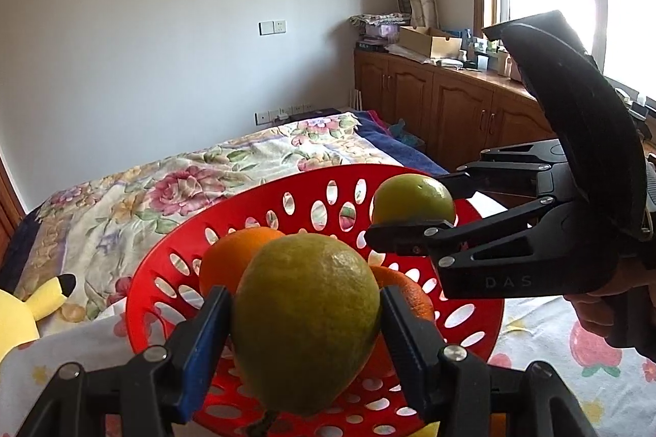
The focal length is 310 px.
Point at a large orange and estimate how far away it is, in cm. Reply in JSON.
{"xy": [226, 258], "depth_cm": 19.6}
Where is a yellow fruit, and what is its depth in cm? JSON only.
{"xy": [410, 196], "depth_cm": 17.4}
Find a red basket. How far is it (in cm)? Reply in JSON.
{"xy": [387, 421], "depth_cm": 13.0}
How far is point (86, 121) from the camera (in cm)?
149.3
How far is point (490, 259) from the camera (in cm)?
10.7
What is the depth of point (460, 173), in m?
0.19
